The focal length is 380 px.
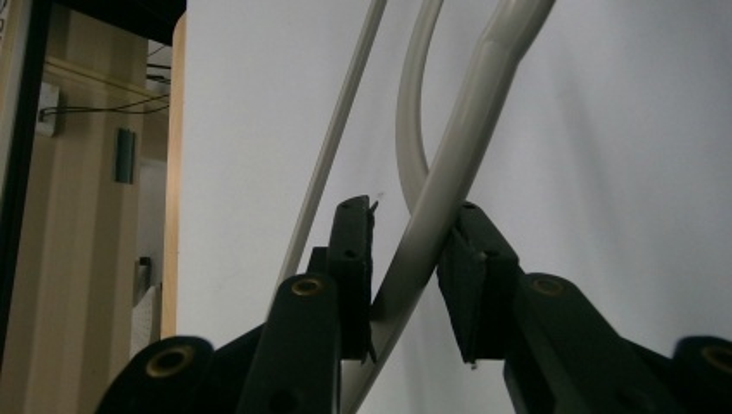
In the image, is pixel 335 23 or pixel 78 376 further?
pixel 78 376

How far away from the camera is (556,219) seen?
0.179m

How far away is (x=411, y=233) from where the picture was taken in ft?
0.292

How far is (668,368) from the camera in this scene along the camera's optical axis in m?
0.060

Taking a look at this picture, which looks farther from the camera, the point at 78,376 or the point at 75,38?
the point at 75,38

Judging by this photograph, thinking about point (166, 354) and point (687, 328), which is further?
point (687, 328)

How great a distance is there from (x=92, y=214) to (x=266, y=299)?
1.249m

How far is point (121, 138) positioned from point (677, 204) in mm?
1632

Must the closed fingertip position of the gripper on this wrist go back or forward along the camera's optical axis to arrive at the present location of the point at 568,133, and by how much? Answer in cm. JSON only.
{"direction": "forward", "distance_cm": 6.7}

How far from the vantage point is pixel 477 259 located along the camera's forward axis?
7.5 cm

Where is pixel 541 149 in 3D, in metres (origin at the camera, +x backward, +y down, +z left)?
(-0.188, -0.029, -0.088)

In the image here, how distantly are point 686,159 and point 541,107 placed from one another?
65 mm

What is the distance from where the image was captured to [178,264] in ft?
1.431

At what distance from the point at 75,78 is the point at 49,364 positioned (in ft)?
3.126

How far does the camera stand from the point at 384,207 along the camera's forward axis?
0.816ft

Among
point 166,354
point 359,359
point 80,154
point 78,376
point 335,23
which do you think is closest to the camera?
point 166,354

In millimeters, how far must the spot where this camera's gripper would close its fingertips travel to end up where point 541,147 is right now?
114

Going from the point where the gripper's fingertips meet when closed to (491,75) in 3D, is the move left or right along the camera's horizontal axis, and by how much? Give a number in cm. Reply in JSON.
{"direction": "right", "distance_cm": 1.7}

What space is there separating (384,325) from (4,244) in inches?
41.61

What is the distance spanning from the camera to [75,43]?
1349mm

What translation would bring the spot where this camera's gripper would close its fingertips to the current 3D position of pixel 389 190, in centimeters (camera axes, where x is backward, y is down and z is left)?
(-13.4, -1.8, -0.5)

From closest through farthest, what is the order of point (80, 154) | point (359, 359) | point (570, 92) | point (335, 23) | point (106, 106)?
1. point (359, 359)
2. point (570, 92)
3. point (335, 23)
4. point (80, 154)
5. point (106, 106)

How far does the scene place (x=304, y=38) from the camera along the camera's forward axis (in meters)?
0.331

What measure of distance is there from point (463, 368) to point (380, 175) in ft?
0.421

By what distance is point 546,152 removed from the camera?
0.186m

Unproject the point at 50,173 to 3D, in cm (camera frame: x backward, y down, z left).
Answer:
(-119.3, -10.8, 101.4)

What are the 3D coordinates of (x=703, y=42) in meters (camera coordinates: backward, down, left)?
(-0.151, -0.067, -0.137)
